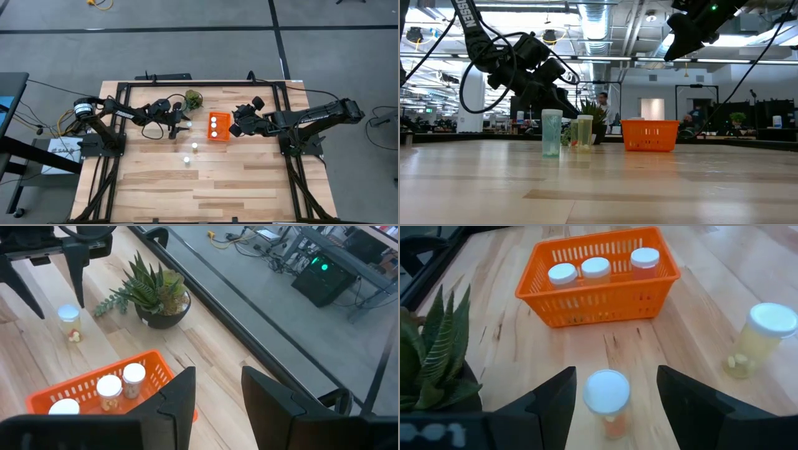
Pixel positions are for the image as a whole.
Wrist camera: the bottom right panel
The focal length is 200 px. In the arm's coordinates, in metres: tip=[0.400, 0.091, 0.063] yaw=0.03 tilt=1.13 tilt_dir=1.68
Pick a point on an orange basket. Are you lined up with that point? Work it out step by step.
Orange basket: pixel (599, 300)
Going straight down, the gripper lands at: (620, 380)
Gap right in the picture ≈ -0.015 m
Gap up in the picture ≈ 0.098 m
Picture right, in the arm's axes = (cos(yaw), sin(yaw)) = (cos(0.03), sin(0.03)) = (1.000, 0.030)
Picture up, in the arm's axes = (-sin(yaw), cos(yaw)) = (-0.030, 1.000)
Move = gap right * picture right + gap up * picture up = -0.015 * (1.000, 0.030) + 0.098 * (-0.030, 1.000) = (-0.018, 0.098) m
Target = tip + move = (0.400, 0.091) + (-0.018, 0.098) = (0.382, 0.189) m
Distance to move = sqrt((-0.018)^2 + 0.098^2) = 0.100 m
Lined up (within 0.02 m)? 0.100 >= 0.02, so no
